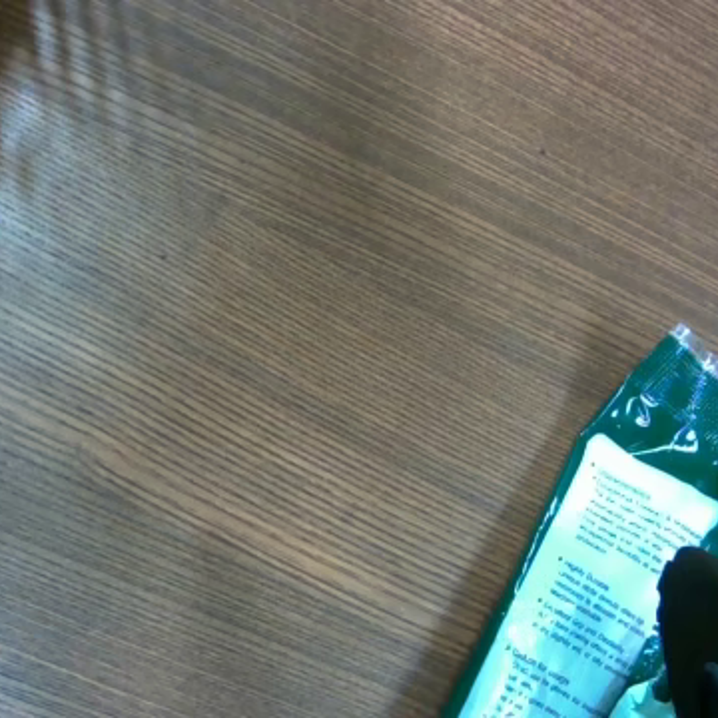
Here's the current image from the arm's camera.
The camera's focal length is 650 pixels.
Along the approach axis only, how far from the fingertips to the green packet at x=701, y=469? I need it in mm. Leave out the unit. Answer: 118
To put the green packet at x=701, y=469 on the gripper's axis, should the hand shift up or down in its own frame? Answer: down
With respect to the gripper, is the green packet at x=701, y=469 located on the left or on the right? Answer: right
